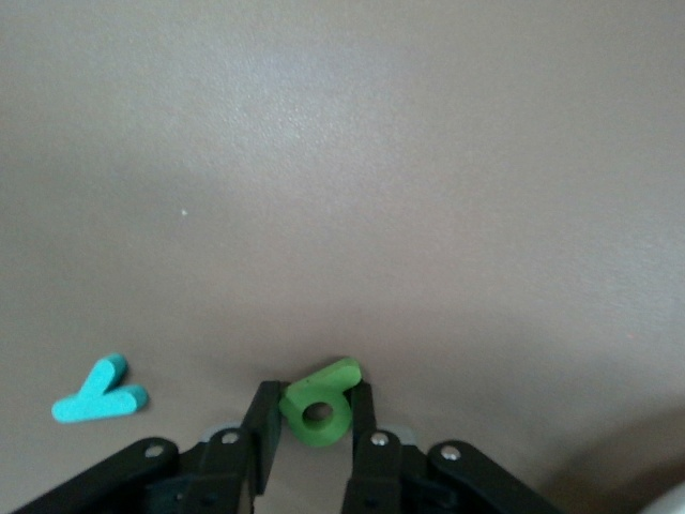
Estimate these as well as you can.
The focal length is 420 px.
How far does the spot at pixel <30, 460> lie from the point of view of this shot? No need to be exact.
The z-distance from the camera to the spot at pixel <30, 460> is 7 in.
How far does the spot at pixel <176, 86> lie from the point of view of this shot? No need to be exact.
The z-distance from the camera to the spot at pixel <176, 86> is 6 in.
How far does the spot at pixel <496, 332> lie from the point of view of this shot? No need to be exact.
The z-distance from the camera to the spot at pixel <496, 332> is 6 in.
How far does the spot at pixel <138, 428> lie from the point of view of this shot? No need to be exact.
The z-distance from the camera to the spot at pixel <138, 428> is 7 in.
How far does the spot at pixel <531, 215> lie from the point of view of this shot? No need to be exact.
The z-distance from the camera to the spot at pixel <531, 215> is 6 in.
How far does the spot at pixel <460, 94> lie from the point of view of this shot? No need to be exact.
The z-distance from the camera to the spot at pixel <460, 94> is 6 in.
